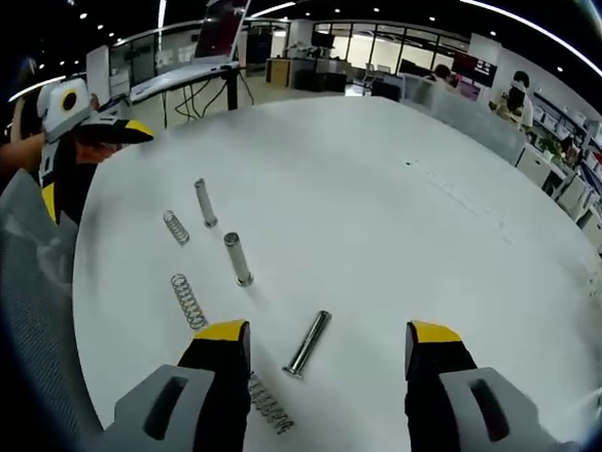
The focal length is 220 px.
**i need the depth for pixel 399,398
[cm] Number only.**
11.5

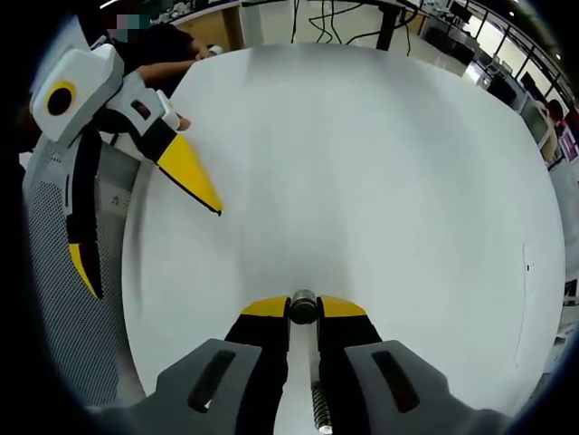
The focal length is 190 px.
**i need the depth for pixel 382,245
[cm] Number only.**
14.9

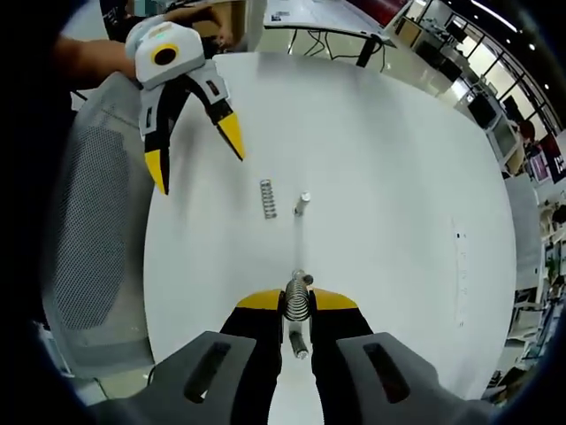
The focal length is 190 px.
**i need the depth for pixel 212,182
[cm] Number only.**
25.2

